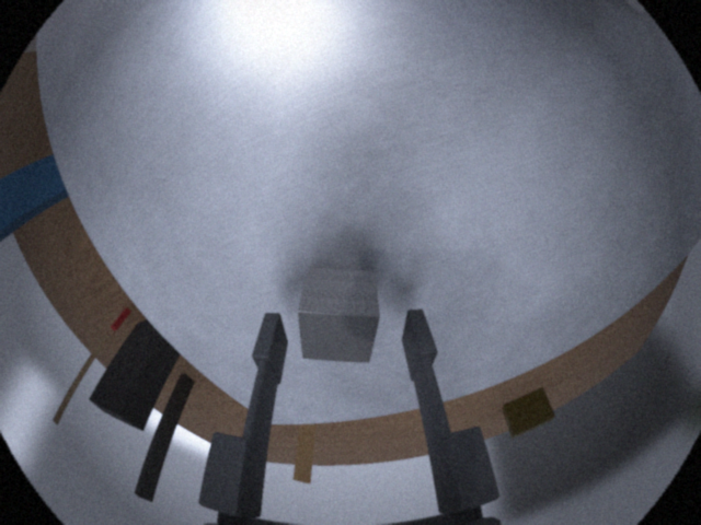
Question: Can you see whether the spot at column 544, row 260 or the cube at column 338, row 315 is farther from the camera? Return JSON.
Answer: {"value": "spot at column 544, row 260"}

Question: Depth to the spot at column 311, row 39, please. (in centimetres) Return JSON.
Answer: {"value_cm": 7.0}

Question: I want the one farther from the camera, the spot at column 464, row 354 or the spot at column 179, row 79. Return JSON.
Answer: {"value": "spot at column 464, row 354"}

